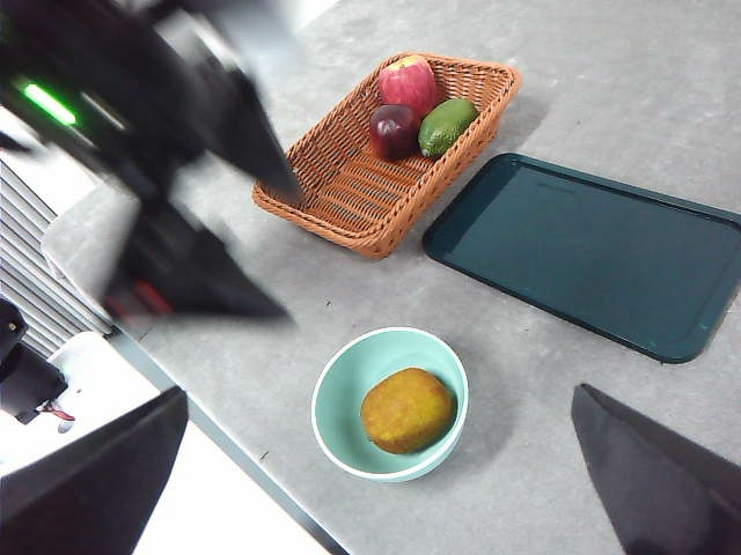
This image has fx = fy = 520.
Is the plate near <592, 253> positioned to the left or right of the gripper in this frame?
Right
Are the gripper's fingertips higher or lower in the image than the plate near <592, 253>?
Lower
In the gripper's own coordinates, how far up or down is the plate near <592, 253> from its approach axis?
Down by 82 mm
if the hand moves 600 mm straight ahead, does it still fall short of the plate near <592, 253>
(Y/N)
N
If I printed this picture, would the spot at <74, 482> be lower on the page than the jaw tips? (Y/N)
Y
